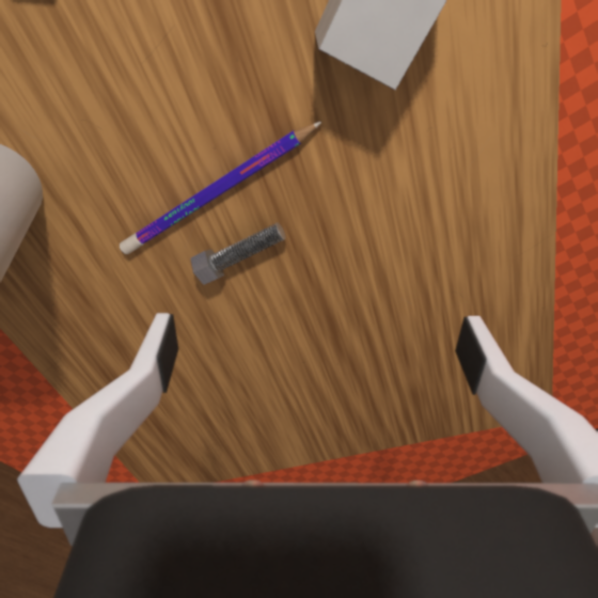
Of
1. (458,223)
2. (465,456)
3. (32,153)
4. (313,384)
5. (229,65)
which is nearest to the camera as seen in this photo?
(229,65)

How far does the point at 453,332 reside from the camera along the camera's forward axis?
37.0cm

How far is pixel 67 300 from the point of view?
344mm

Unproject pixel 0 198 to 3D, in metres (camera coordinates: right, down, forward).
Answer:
(-0.147, -0.050, 0.246)

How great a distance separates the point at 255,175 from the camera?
0.952 ft

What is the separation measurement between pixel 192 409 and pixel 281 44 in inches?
11.34

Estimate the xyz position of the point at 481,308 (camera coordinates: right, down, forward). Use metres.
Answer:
(0.130, 0.006, 0.356)

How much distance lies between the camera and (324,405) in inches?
16.44

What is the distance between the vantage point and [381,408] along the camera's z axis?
1.383 ft

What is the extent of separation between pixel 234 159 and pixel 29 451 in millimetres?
340

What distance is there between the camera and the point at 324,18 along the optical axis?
230 millimetres

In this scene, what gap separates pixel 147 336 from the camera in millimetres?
151

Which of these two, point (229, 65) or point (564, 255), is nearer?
point (229, 65)

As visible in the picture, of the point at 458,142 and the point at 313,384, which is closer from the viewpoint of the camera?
the point at 458,142

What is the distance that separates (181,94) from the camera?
0.261m

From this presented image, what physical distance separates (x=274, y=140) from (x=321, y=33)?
0.223ft

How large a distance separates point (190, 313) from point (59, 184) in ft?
0.385

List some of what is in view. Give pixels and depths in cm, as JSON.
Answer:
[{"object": "block", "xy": [377, 34], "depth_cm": 21.0}, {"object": "pencil", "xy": [218, 188], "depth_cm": 28.6}, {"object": "bolt", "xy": [241, 249], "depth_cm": 30.5}]
